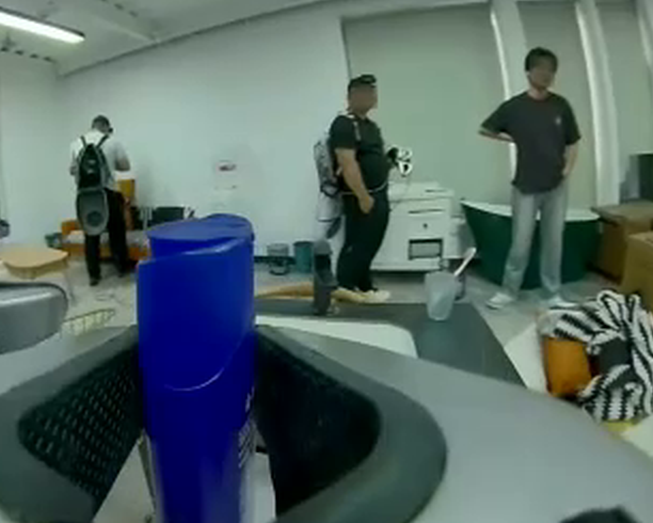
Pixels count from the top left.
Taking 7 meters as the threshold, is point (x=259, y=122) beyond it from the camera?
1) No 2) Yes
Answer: 1
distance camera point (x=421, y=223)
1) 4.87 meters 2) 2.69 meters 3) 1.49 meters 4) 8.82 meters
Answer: 2
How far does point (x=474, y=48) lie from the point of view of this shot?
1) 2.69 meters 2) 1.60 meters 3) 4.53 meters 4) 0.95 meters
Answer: 1
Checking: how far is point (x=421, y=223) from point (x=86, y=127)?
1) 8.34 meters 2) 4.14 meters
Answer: 2
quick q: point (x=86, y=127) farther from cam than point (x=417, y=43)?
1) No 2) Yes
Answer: 2
